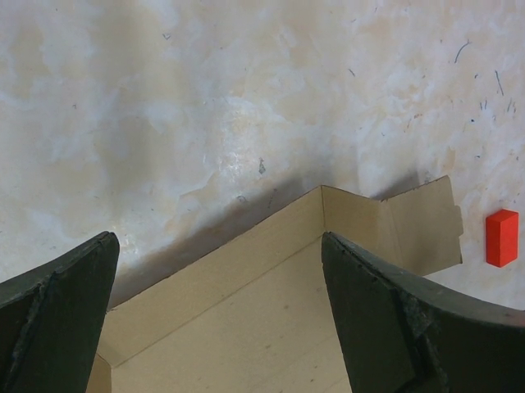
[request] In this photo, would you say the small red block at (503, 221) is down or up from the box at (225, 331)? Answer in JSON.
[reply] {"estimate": "up"}
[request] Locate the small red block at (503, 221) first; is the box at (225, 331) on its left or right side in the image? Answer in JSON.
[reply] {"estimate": "left"}
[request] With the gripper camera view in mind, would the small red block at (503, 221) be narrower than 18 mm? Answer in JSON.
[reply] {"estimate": false}
